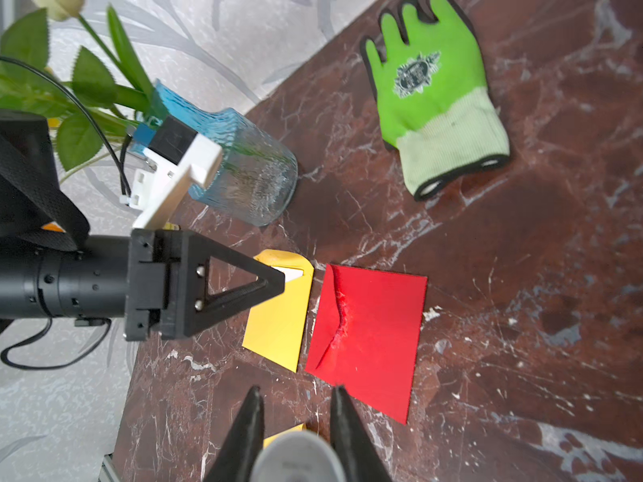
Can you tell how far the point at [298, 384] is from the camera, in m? Roughly 0.294 m.
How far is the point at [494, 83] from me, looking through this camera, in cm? Roughly 25.0 cm.
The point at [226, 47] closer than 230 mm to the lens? Nope.
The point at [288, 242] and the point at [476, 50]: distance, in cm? Roughly 26.7 cm.
